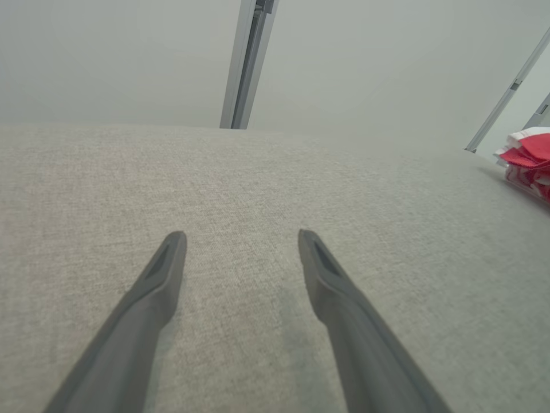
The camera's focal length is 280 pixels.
- 3D dist the surface at 371,47 to the surface at 162,36 (inches): 17.9
- the surface at 299,280 vs the surface at 162,36 closest: surface at 299,280
- more remote of the surface at 242,385 and the surface at 56,245: surface at 56,245
- the surface at 371,47 depth from viewpoint (inches): 25.7
- depth of the surface at 455,312 (inches): 5.8
- the surface at 299,280 to the surface at 466,99 dist (inches): 40.6
